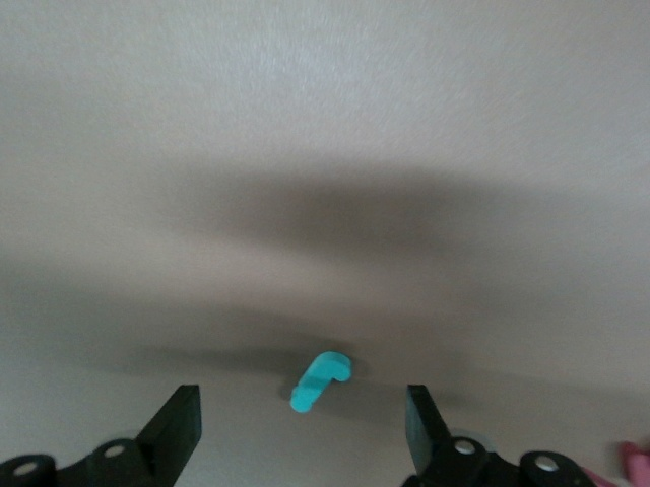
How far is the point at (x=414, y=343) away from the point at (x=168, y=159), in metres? 0.129 m
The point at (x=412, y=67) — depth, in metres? Depth: 0.142 m.
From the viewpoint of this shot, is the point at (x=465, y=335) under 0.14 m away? No
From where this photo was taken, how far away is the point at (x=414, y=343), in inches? Estimated at 6.8 in.
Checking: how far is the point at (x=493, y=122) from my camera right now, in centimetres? Estimated at 14.6 cm.
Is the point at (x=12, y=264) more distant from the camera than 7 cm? Yes
